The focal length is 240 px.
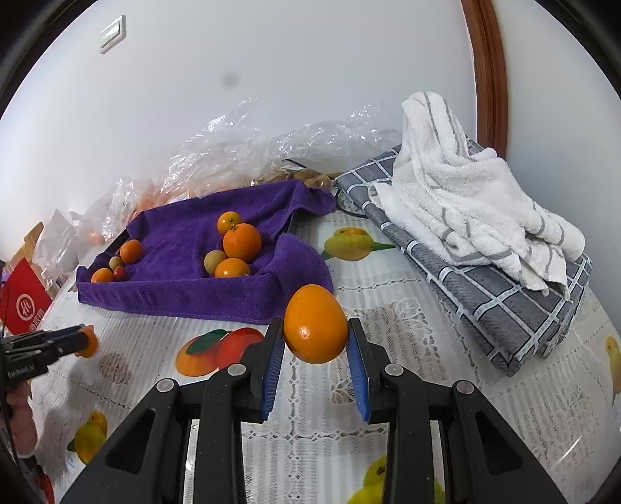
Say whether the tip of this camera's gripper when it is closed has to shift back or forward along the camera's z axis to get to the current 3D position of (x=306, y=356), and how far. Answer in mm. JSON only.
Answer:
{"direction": "back", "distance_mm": 26}

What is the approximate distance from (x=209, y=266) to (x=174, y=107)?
38.8 cm

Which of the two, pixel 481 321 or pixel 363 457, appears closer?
pixel 363 457

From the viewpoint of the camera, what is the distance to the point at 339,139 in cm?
30.1

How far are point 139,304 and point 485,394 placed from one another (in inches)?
12.56

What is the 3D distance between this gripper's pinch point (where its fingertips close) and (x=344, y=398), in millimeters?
51

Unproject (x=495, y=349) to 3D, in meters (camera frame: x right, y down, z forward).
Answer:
(0.122, 0.059, 0.121)

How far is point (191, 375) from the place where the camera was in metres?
0.155

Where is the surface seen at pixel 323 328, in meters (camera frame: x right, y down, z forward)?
(0.004, 0.029, 0.103)

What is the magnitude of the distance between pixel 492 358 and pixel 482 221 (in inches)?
4.21

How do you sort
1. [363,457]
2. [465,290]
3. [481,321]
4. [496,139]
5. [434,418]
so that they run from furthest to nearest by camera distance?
[496,139] > [465,290] > [481,321] > [363,457] > [434,418]

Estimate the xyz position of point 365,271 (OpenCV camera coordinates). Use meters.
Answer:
(0.047, 0.008, 0.219)

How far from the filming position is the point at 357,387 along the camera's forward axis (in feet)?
0.264

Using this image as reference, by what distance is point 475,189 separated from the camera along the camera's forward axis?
0.540 ft

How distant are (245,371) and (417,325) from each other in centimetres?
13.5

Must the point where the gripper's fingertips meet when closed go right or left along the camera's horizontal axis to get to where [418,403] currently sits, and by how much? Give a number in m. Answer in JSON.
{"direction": "right", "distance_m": 0.030}

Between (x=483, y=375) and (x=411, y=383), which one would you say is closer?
(x=411, y=383)

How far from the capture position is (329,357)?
0.104 metres

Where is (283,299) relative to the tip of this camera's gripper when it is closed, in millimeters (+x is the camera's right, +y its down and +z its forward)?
(-26, -8, 57)

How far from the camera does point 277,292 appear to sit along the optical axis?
18.3 cm

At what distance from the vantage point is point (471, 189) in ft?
0.548

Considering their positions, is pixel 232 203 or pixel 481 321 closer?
pixel 481 321

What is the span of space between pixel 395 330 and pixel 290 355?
79 millimetres

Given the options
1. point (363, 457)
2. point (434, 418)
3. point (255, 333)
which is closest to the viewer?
point (434, 418)

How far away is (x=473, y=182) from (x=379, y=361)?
174 millimetres

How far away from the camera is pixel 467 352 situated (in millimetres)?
136

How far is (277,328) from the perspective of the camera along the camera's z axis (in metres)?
0.106
